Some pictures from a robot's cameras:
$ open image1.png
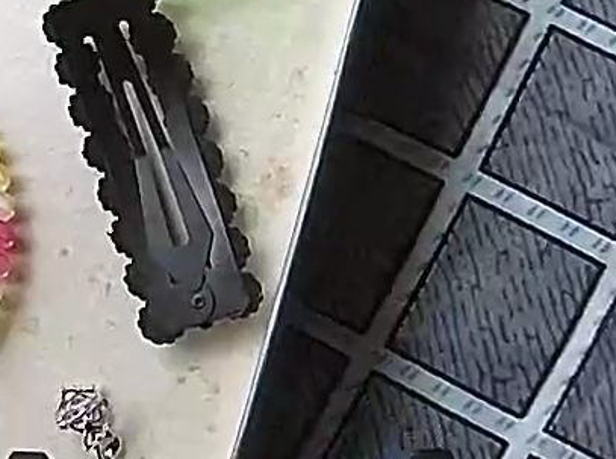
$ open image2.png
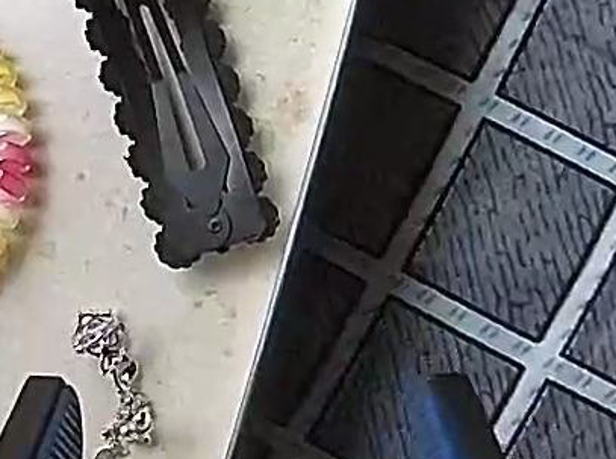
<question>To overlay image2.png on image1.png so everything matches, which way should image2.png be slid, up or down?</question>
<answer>down</answer>
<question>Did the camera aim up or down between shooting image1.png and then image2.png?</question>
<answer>down</answer>
